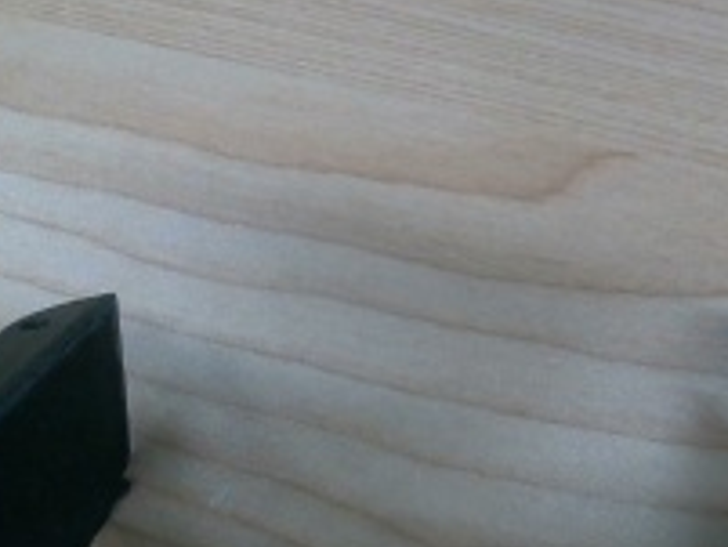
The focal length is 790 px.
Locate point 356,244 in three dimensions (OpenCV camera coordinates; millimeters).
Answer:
(-1, -4, 116)

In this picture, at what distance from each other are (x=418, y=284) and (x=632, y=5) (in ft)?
0.226

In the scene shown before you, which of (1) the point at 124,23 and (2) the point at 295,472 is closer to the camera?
(2) the point at 295,472

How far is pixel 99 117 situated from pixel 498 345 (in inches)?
2.90

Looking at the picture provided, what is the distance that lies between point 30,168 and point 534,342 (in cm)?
8.1

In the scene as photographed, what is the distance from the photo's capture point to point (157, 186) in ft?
0.400

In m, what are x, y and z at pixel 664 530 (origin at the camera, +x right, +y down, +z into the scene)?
(0.037, 0.032, 0.096)

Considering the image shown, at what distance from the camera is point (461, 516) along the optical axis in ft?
0.318

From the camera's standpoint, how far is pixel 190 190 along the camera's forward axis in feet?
0.399

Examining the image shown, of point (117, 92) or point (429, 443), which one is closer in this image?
point (429, 443)

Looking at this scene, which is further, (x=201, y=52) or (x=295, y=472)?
(x=201, y=52)

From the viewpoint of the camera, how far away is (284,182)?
122 mm

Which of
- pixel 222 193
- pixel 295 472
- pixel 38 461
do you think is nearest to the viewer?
pixel 38 461

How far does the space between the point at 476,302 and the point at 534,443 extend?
0.022 metres

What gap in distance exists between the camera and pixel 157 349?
0.108 metres

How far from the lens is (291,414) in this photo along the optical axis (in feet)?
0.339

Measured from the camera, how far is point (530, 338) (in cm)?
10.9

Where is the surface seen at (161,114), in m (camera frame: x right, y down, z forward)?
(-0.033, -0.026, 0.129)

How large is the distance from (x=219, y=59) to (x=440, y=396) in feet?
0.230

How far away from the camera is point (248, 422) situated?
0.338ft

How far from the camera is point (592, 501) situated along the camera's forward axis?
3.84 inches

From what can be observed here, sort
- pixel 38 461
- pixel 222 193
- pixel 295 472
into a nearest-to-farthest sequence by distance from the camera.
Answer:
1. pixel 38 461
2. pixel 295 472
3. pixel 222 193

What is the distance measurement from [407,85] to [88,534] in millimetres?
86
